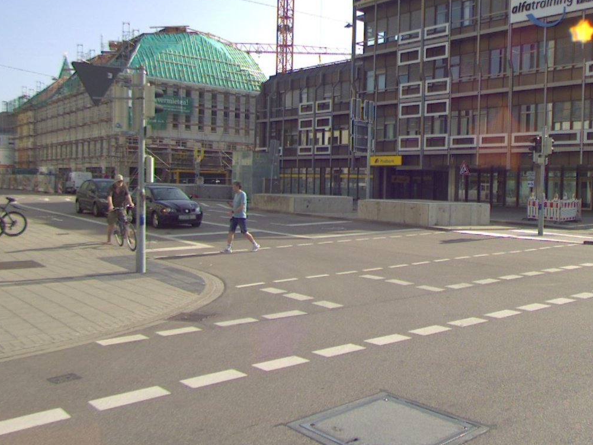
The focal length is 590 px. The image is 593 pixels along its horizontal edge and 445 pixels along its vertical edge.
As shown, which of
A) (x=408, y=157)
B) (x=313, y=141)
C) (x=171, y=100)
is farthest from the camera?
(x=171, y=100)

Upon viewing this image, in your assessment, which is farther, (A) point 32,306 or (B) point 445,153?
(B) point 445,153

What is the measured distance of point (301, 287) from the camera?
9367 mm

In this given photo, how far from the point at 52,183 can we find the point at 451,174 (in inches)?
2089

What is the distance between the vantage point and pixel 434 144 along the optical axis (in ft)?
145

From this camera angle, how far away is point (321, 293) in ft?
29.3

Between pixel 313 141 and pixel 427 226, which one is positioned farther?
pixel 313 141

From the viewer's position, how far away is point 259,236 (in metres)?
17.9

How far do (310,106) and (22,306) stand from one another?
174 feet

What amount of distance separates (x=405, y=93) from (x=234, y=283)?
125ft

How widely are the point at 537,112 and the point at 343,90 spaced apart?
22016 mm

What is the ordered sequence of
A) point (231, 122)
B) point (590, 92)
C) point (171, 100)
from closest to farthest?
1. point (590, 92)
2. point (171, 100)
3. point (231, 122)

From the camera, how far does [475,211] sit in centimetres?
2238

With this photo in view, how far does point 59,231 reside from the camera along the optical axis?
18.3 m

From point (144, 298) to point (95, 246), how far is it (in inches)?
256

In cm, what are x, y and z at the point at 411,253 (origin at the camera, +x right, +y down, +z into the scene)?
(268, 70, 1350)

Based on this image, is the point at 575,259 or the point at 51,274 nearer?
the point at 51,274

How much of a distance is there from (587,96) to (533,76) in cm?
402

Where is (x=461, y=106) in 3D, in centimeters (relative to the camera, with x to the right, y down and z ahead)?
(1225, -828, 4255)

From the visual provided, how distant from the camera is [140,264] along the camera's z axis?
11.1 metres

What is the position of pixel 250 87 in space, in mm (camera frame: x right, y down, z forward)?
(-5856, -16849, 76575)

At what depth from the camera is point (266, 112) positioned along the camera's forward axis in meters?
65.8

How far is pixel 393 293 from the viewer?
29.0ft
